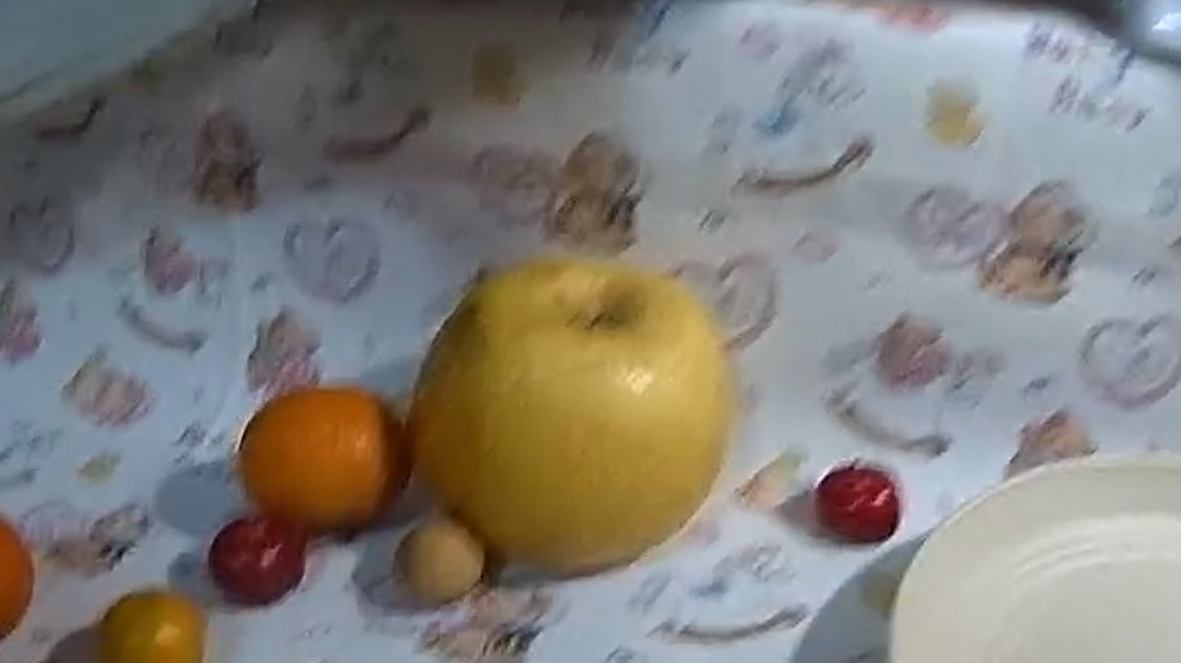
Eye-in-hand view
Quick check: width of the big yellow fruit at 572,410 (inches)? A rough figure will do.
Around 3 inches
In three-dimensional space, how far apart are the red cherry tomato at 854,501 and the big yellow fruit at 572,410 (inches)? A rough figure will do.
Around 4 inches
